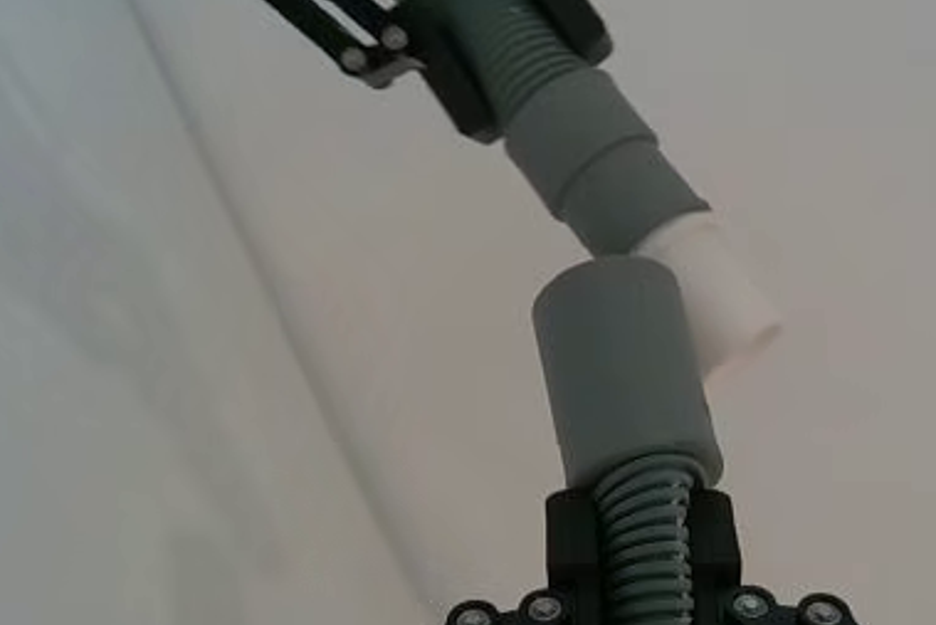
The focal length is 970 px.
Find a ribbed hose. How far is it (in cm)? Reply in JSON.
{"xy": [640, 502], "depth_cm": 16.7}
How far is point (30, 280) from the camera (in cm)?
35.3
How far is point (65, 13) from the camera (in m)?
0.48
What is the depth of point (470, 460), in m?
0.51
